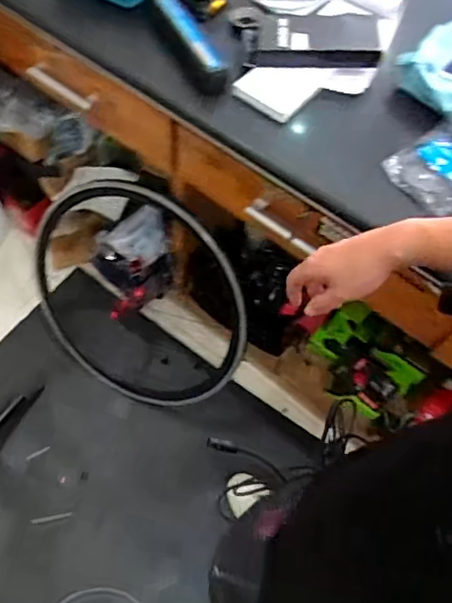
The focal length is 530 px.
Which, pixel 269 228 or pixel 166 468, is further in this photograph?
pixel 166 468

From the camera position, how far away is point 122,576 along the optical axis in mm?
1331

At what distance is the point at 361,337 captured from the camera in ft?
4.908

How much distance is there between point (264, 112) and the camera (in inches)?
36.53

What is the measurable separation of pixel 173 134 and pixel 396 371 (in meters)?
0.897

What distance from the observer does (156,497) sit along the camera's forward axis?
1.410 meters

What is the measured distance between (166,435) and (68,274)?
1.875 ft

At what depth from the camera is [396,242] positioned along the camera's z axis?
573 millimetres

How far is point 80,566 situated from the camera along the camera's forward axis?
133.6 cm

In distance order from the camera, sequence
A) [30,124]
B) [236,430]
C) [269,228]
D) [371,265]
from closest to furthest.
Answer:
[371,265] → [269,228] → [30,124] → [236,430]

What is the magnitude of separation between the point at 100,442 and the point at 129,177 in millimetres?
747

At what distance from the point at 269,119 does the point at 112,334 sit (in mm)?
868

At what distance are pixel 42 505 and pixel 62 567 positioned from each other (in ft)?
0.528

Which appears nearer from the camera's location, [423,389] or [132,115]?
[132,115]

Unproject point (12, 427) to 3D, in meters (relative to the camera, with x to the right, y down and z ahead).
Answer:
(-0.606, 0.356, 1.429)

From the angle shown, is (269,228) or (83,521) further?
(83,521)

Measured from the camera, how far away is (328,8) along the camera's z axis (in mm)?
1020

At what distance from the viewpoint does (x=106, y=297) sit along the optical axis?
5.288ft

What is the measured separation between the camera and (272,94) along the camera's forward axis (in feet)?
3.028

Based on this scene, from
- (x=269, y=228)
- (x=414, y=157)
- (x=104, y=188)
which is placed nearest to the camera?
(x=414, y=157)

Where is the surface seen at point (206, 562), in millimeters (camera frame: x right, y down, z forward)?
(-60, 636, 1323)

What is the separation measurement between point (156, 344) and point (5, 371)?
17.73 inches

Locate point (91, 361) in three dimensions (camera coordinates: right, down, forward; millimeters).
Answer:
(-407, 179, 1535)
